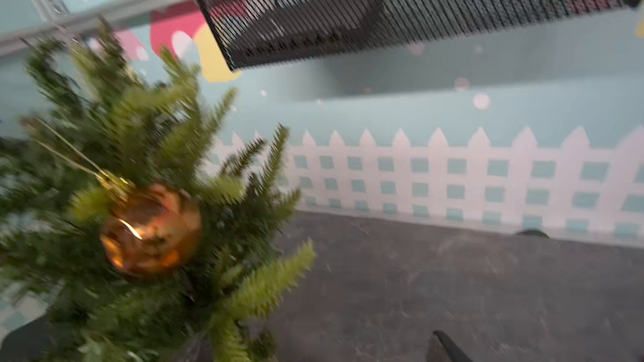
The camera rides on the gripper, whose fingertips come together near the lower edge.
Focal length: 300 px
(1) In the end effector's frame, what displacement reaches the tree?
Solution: left: 112 millimeters; up: 38 millimeters; forward: 105 millimeters
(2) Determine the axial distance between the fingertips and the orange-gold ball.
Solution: roughly 66 millimeters
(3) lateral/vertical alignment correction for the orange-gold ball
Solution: left: 91 millimeters; up: 2 millimeters
